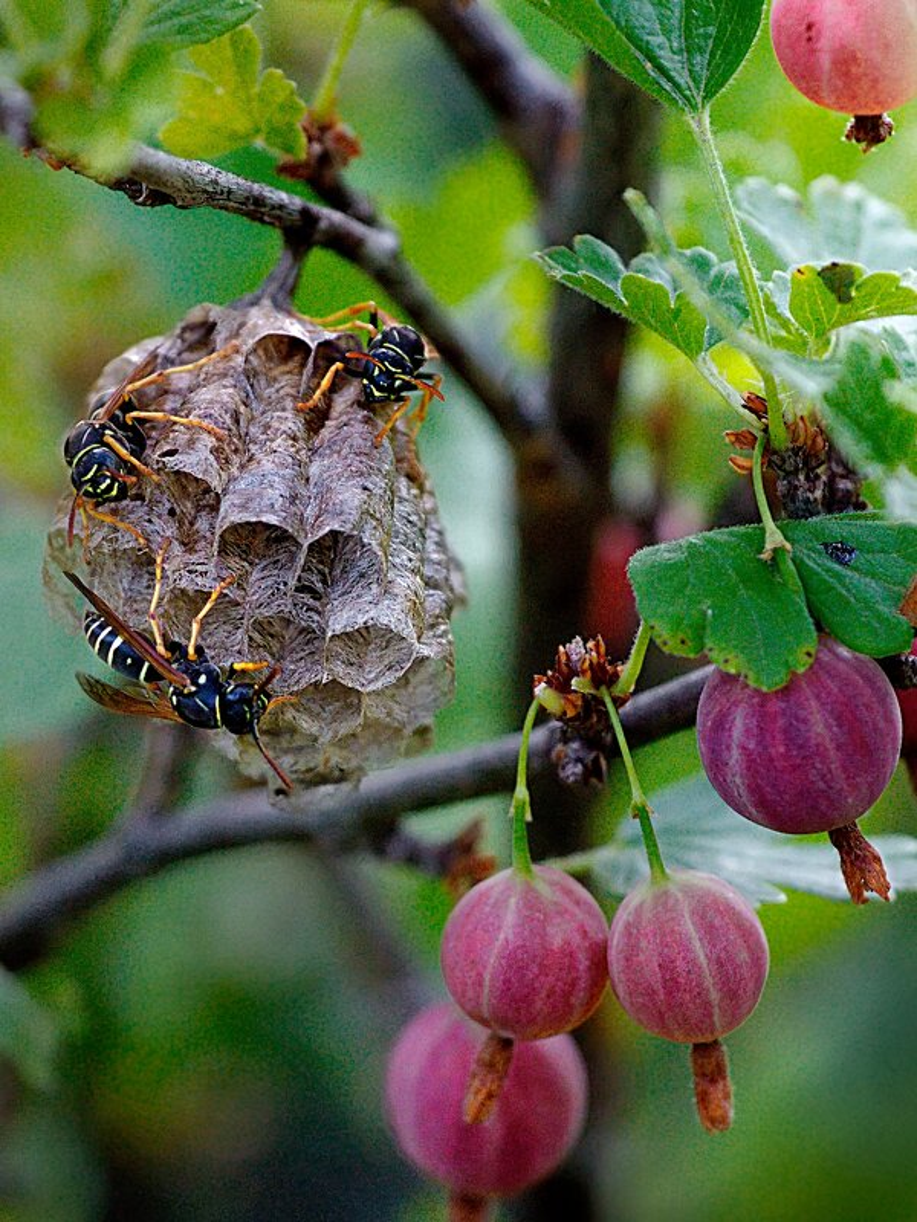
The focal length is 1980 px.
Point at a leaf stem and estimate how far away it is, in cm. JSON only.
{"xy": [742, 268], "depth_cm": 13.4}
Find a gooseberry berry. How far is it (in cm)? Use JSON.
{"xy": [803, 741], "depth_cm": 13.4}
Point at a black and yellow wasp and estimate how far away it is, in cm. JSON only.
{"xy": [174, 669], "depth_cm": 15.7}
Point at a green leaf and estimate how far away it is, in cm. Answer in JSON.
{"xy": [650, 289], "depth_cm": 13.8}
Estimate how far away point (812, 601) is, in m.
0.137
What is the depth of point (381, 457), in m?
0.159
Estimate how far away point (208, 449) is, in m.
0.156
